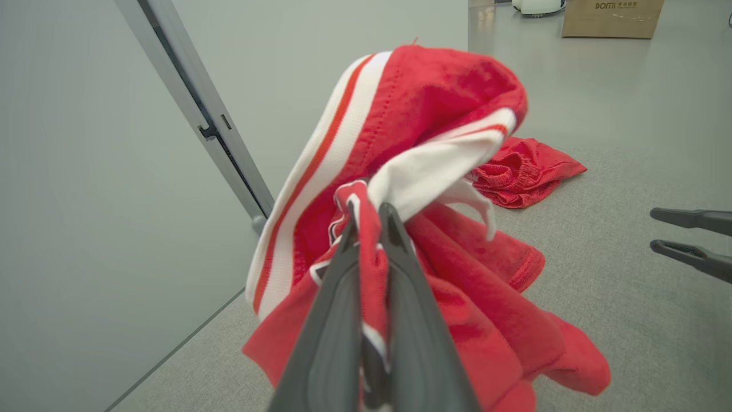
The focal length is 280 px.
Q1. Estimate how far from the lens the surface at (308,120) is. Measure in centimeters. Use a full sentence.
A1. Relative to the camera, the surface at (308,120) sits at a depth of 76.1 centimeters.

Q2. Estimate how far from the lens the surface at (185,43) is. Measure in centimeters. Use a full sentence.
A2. Relative to the camera, the surface at (185,43) sits at a depth of 51.0 centimeters.

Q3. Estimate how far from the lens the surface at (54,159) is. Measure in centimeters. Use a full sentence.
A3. Relative to the camera, the surface at (54,159) sits at a depth of 42.5 centimeters.

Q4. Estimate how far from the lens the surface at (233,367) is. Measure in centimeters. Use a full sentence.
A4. Relative to the camera, the surface at (233,367) sits at a depth of 31.2 centimeters.

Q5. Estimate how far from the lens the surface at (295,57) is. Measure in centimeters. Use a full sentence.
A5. Relative to the camera, the surface at (295,57) sits at a depth of 67.7 centimeters.

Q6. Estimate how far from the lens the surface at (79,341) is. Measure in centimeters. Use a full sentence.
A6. Relative to the camera, the surface at (79,341) sits at a depth of 52.1 centimeters.

